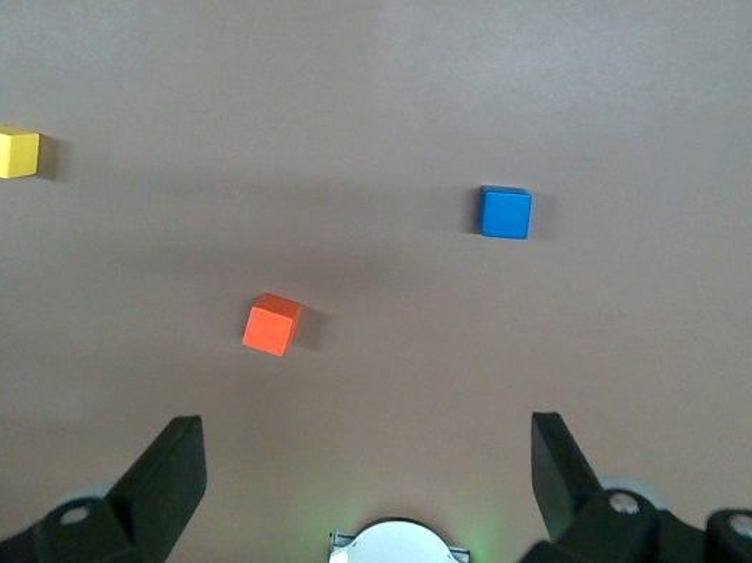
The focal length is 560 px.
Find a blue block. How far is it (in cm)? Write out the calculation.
Pixel: (505, 204)
Edge pixels: (504, 237), (506, 187)
Span in pixels = √((506 - 504)² + (237 - 187)²) = 50 px
Actual span ≈ 5.4 cm
Depth = focal length × actual span / span in pixels = 560 × 5.4 / 50 = 60.5 cm
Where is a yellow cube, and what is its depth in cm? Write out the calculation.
Pixel: (0, 152)
Edge pixels: (0, 177), (3, 127)
Span in pixels = √((3 - 0)² + (177 - 127)²) = 50 px
Actual span ≈ 5.7 cm
Depth = focal length × actual span / span in pixels = 560 × 5.7 / 50 = 63.8 cm
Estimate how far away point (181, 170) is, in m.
0.653
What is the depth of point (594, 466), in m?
0.700
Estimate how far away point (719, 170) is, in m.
0.620
